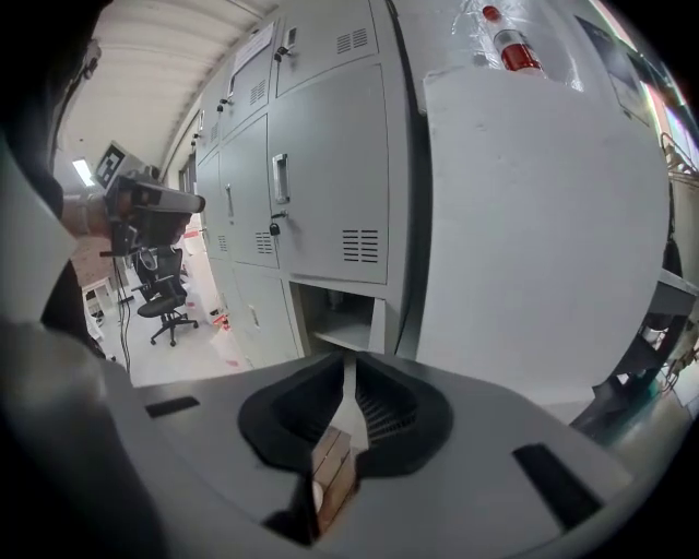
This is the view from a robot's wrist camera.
[INFO] the surface at column 213, row 292 → the surface at column 434, row 226 length: 221.9 cm
[INFO] the surface at column 213, row 292 vs the surface at column 434, row 226 nearer: the surface at column 434, row 226
[INFO] the surface at column 365, row 237 depth: 29.4 cm
[INFO] distance from camera to the surface at column 497, row 229: 15.2 cm
